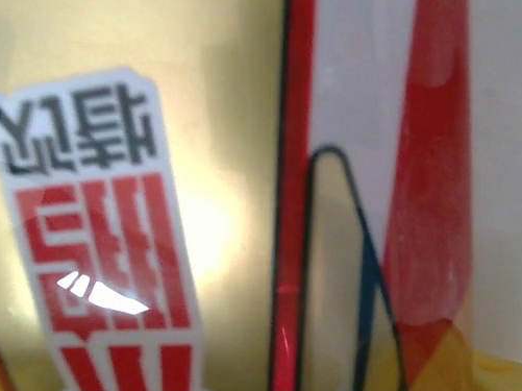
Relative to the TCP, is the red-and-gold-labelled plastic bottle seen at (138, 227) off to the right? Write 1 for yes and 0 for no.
0
